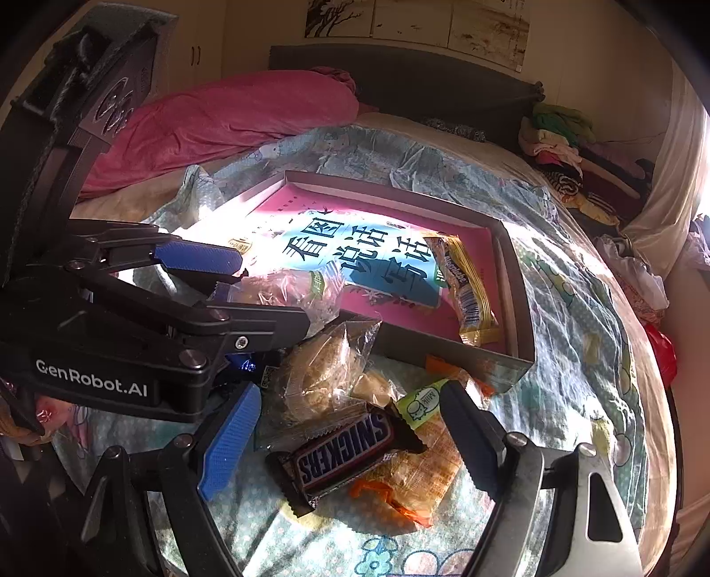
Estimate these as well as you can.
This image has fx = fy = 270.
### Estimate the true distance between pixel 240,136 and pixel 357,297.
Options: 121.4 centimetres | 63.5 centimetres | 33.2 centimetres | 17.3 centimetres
63.5 centimetres

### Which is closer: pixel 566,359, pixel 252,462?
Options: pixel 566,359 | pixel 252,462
pixel 252,462

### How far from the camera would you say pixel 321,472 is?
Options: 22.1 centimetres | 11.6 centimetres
11.6 centimetres

